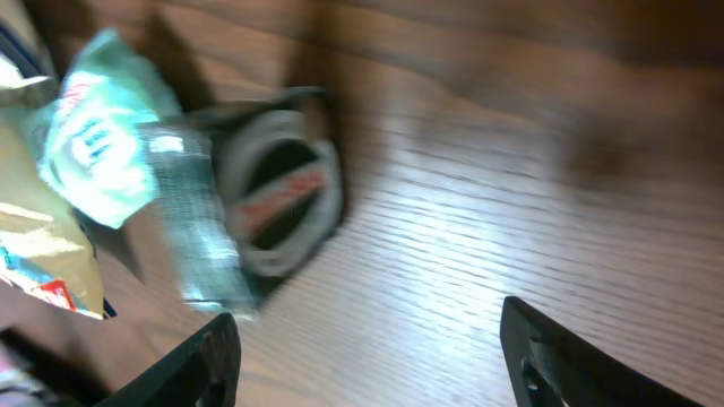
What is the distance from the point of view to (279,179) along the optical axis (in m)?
0.115

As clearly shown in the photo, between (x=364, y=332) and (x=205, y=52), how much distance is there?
146mm

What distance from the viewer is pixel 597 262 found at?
0.115m

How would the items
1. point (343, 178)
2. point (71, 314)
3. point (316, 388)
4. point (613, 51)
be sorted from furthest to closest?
point (71, 314), point (316, 388), point (343, 178), point (613, 51)

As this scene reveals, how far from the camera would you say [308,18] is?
12.7 centimetres

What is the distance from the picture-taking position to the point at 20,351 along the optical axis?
1.634ft

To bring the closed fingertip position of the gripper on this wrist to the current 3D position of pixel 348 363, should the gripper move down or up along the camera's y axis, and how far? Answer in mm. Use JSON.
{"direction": "down", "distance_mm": 51}

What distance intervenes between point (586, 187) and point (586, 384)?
0.213ft

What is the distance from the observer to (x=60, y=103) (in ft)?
0.530

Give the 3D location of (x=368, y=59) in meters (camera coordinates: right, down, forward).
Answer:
(0.003, -0.048, 0.123)

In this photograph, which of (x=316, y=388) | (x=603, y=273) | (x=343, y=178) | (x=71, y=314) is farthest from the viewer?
(x=71, y=314)

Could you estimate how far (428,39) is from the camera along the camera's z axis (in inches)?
4.39

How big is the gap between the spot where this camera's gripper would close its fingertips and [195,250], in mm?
49

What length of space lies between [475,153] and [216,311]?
0.092m

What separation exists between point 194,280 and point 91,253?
0.192m

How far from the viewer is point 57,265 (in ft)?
0.727

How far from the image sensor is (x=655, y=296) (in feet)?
0.364

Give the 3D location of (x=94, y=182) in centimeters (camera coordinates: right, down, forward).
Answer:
(-12.3, -0.9, 17.0)

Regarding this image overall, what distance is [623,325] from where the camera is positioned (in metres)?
0.118

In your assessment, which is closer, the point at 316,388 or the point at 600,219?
the point at 600,219

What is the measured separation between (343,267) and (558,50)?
0.381 ft

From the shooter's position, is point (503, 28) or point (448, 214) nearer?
point (503, 28)

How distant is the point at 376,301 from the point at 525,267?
0.067 m

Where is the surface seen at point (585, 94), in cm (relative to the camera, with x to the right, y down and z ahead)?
(6.1, -2.9, 9.9)

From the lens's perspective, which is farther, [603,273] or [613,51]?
[603,273]

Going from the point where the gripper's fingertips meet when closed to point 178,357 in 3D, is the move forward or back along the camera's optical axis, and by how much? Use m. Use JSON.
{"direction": "back", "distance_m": 0.024}

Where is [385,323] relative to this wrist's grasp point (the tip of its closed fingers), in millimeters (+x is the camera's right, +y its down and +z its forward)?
(12, 22, 75)
